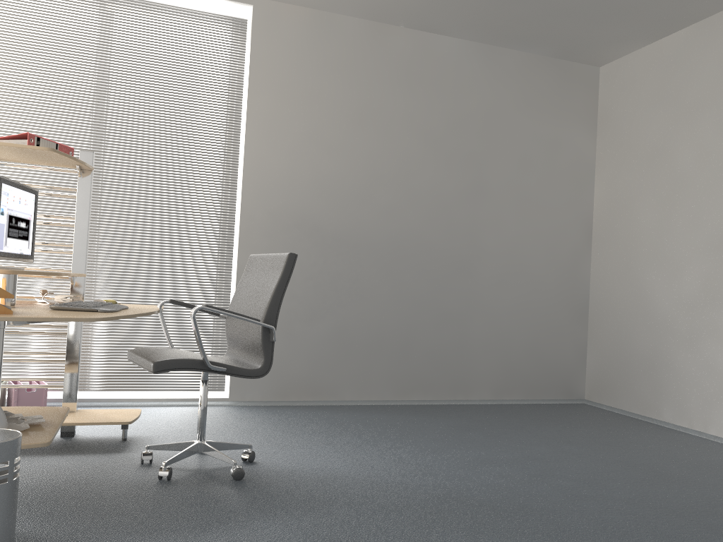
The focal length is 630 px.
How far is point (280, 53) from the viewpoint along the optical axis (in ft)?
15.3

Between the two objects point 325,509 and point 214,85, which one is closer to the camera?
point 325,509

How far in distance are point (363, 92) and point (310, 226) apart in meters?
1.14

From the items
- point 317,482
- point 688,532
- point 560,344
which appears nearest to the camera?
point 688,532

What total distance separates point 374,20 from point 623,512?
3861 millimetres

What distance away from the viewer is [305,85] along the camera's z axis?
15.5ft

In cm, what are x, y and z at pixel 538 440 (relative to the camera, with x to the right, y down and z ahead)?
(111, 107, 394)

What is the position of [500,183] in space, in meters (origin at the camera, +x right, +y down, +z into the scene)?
(1.17, -0.73, 5.26)

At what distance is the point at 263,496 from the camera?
262 centimetres

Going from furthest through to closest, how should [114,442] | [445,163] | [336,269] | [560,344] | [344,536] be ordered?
[560,344] > [445,163] > [336,269] > [114,442] > [344,536]

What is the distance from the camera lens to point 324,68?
4.77m

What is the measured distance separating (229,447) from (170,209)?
6.67 feet

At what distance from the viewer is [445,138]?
510 cm

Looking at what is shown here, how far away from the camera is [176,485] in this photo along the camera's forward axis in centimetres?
270

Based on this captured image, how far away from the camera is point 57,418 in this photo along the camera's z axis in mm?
2622

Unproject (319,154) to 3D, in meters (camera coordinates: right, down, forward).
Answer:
(-0.32, -0.89, 4.75)

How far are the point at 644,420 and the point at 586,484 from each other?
2.07 m

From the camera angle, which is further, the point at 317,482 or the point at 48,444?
the point at 317,482

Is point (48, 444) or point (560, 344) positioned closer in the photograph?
point (48, 444)

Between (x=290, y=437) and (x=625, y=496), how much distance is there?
5.91 ft

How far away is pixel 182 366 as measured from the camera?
271 centimetres

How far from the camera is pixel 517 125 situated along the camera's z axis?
532cm

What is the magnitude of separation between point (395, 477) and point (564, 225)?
3.26 metres
